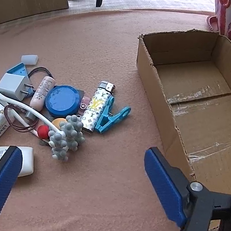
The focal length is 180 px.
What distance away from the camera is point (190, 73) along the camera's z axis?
283 millimetres

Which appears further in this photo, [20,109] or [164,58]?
[164,58]

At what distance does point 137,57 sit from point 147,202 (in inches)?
7.96

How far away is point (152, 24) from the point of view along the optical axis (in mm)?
364

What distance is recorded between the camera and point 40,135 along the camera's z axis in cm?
21.2

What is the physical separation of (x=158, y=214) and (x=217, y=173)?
0.302 feet

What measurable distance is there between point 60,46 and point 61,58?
0.122 feet

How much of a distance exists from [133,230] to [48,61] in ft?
0.97

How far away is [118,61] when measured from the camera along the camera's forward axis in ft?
0.98

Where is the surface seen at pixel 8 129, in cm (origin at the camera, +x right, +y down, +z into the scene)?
(-15.4, 2.3, 22.9)

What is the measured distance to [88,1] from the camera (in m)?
0.43

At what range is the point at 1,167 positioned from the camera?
7.7cm

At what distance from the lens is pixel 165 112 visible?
19.4 centimetres

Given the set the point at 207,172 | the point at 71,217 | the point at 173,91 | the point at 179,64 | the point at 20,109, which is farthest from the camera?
the point at 179,64

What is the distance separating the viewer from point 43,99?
23.9 cm

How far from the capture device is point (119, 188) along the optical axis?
199mm

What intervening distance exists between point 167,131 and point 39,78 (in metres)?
0.22

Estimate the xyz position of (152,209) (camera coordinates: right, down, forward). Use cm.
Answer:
(4.7, 10.9, 18.7)

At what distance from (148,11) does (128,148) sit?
0.35 meters

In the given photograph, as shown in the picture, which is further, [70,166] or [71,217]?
[70,166]

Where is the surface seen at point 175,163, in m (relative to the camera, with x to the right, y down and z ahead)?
(0.066, 0.052, 0.183)

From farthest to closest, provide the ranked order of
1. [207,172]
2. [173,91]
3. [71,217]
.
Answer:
1. [173,91]
2. [207,172]
3. [71,217]

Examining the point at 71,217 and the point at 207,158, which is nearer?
the point at 71,217
